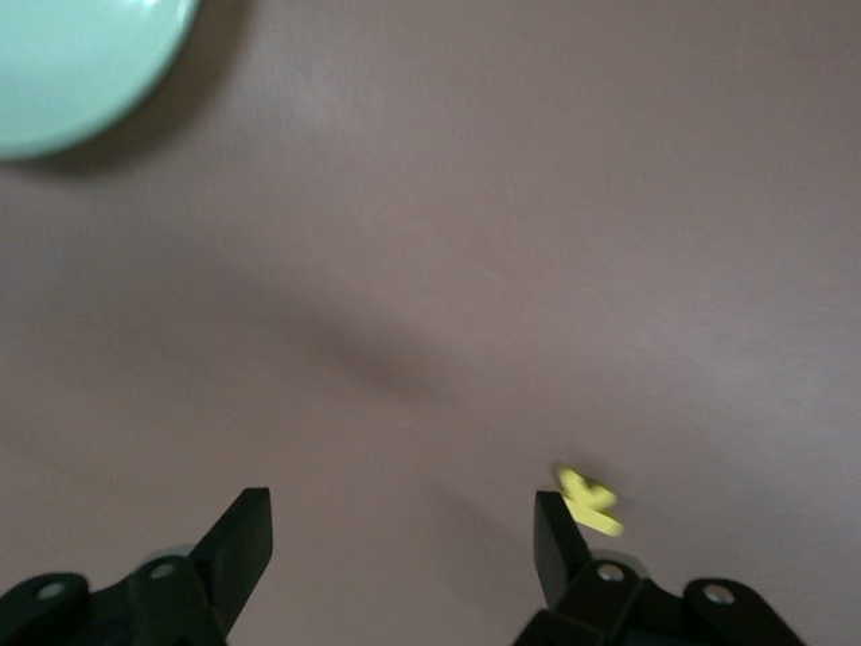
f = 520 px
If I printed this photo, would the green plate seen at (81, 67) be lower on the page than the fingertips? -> no
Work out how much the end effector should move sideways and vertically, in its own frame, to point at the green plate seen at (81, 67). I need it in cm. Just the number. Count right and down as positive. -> [-14.7, -17.2]
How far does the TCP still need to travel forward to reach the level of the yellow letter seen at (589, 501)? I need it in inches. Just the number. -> 3.1
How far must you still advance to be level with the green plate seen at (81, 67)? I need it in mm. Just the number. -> 81
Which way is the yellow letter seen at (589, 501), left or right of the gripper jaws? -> right
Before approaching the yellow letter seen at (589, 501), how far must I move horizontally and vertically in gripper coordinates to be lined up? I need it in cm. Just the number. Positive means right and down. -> [8.3, 2.6]
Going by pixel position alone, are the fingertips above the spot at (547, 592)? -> yes
